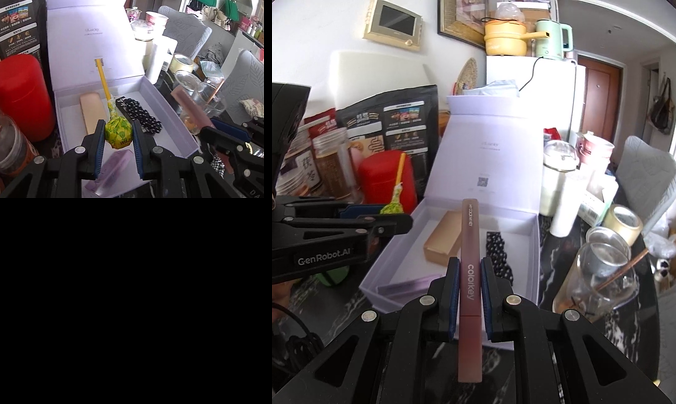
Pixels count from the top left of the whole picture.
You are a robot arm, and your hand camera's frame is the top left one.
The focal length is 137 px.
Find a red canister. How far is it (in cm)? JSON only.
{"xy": [19, 96], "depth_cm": 15.1}
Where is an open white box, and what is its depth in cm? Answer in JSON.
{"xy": [171, 113], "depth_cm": 27.0}
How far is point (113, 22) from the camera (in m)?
0.335
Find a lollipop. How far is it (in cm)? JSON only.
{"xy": [118, 133], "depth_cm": 10.3}
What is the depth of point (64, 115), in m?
0.285
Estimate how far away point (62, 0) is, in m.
0.275
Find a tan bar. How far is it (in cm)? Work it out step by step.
Position in the image: (92, 111)
Edges: (82, 114), (104, 109)
Span in the image = sqrt((104 - 82)^2 + (114 - 109)^2) = 23 px
Physical span ≈ 4.6 cm
Distance = focal length * physical span / span in the image = 137 * 4.6 / 23 = 27.4 cm
